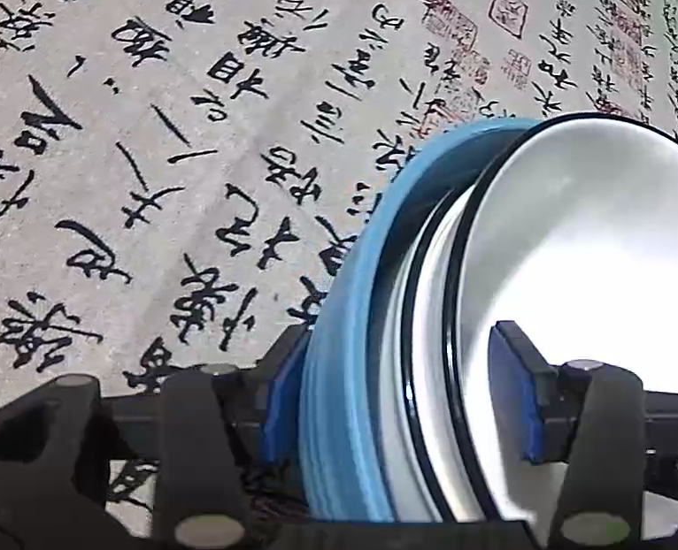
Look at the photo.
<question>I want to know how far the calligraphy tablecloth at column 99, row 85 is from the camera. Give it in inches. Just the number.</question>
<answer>8.0</answer>
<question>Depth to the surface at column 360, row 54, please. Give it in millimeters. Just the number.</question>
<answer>273</answer>
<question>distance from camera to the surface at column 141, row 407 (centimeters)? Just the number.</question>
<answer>10.6</answer>
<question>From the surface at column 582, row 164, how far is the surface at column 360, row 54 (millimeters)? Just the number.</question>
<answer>145</answer>
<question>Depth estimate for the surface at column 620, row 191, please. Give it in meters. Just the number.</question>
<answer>0.163</answer>
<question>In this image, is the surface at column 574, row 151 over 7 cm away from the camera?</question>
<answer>yep</answer>
